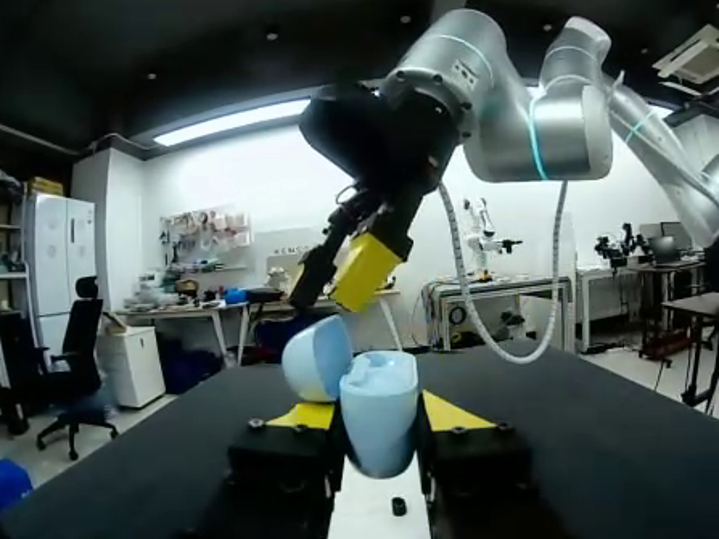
Which sits closer to the camera, the earbud case at (378, 415) or the surface at (571, 304), in this frame?
earbud case at (378, 415)
Who's closer to the camera, the surface at (515, 155) or the surface at (216, 271)?
surface at (515, 155)
I want to know how far the surface at (512, 283) is from the camera. Measure in m. Leave out the unit.
2.16
How far away does the surface at (349, 438) sit from the point where this was shot? Measure in m. Leave out the unit.
0.10
What's the distance from my viewpoint to the surface at (266, 242)? Measure in m. Leave out the unit.
3.22
